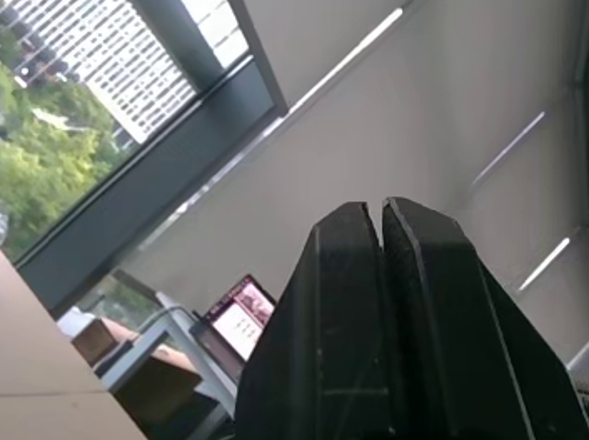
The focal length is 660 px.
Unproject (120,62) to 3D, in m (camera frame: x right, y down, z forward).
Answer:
(-0.509, -0.466, 1.917)

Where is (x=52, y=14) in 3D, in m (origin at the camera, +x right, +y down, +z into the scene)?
(-0.639, -0.548, 1.717)

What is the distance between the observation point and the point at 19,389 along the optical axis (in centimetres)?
54.7

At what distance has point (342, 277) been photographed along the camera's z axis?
0.073 m

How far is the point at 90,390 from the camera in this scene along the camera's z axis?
67.6 cm

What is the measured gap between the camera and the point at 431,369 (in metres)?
0.064

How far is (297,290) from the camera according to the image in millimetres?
76

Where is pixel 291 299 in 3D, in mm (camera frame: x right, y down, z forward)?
(0, 9, 76)

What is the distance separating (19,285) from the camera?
72.3cm

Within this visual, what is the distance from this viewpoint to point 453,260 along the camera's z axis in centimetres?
7.3

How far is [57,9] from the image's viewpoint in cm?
171.5

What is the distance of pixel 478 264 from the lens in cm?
7.2
